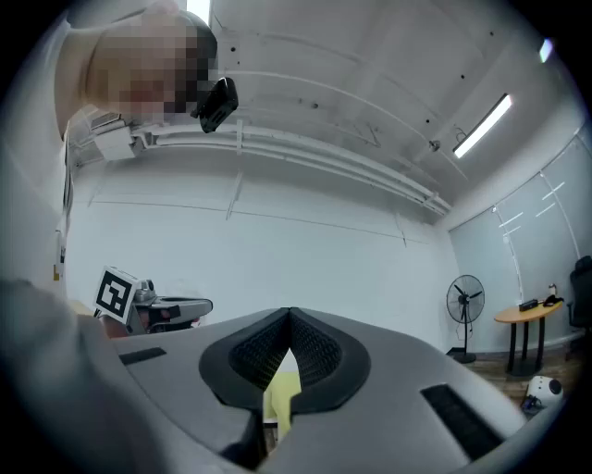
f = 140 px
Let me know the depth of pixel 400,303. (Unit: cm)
137.5 centimeters

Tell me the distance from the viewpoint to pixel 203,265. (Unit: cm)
109.2 centimeters

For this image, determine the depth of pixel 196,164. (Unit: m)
1.520 meters

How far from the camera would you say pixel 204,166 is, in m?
1.534 meters

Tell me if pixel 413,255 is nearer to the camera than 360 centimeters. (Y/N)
Y

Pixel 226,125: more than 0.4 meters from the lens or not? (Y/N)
Y

